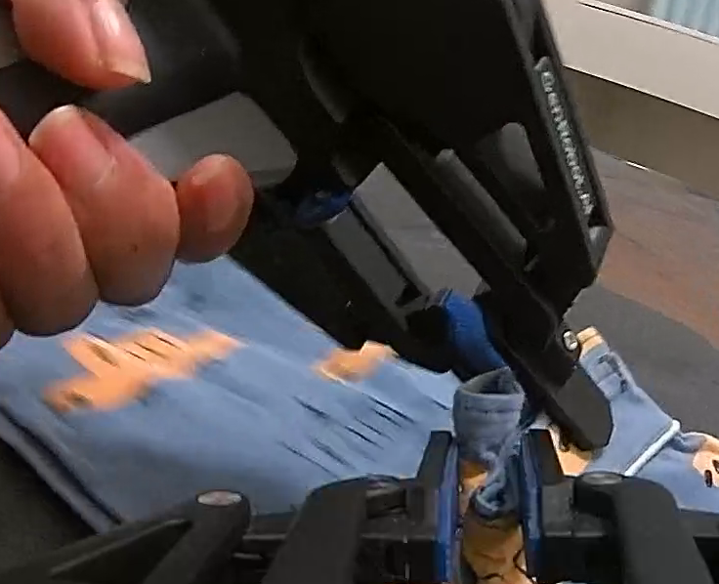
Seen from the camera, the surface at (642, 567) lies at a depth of 69 millimetres.
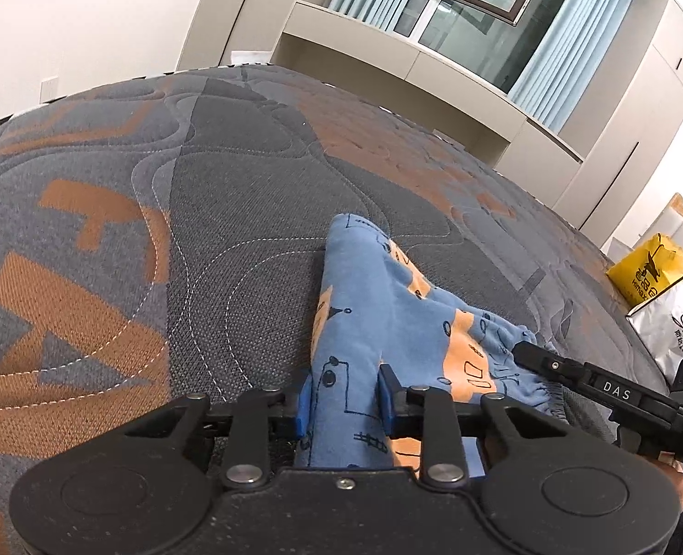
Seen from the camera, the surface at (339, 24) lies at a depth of 1393 millimetres.
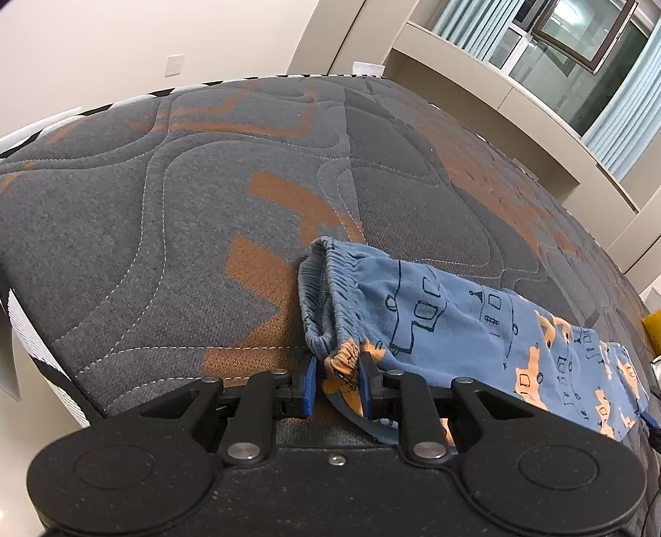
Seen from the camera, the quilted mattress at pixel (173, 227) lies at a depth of 200 millimetres.
